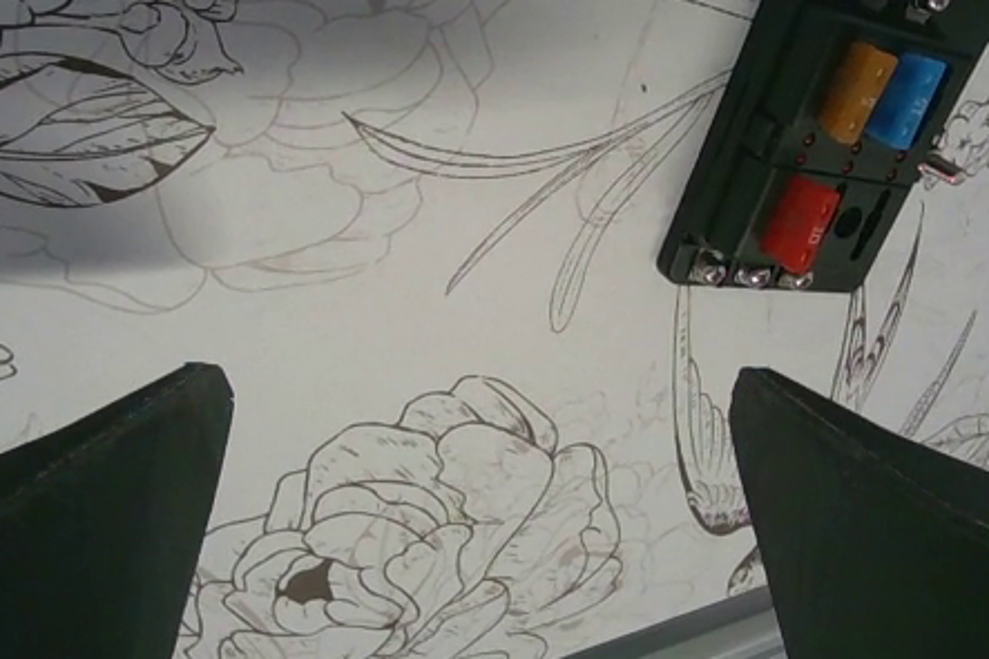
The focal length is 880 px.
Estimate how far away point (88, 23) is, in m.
0.140
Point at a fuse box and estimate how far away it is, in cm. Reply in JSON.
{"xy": [869, 34], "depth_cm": 17.9}
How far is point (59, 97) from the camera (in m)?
0.144
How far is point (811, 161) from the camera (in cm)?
19.1
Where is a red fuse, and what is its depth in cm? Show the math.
Pixel: (804, 208)
Edge pixels: (779, 264), (819, 184)
Apparent size = sqrt((819 - 779)**2 + (264 - 184)**2) = 89 px
True size ~ 1.9 cm
Depth = focal length * true size / apparent size = 880 * 1.9 / 89 = 18.8 cm
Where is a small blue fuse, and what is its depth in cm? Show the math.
Pixel: (898, 117)
Edge pixels: (885, 144), (928, 58)
Apparent size = sqrt((928 - 885)**2 + (144 - 58)**2) = 96 px
True size ~ 1.9 cm
Depth = focal length * true size / apparent size = 880 * 1.9 / 96 = 17.4 cm
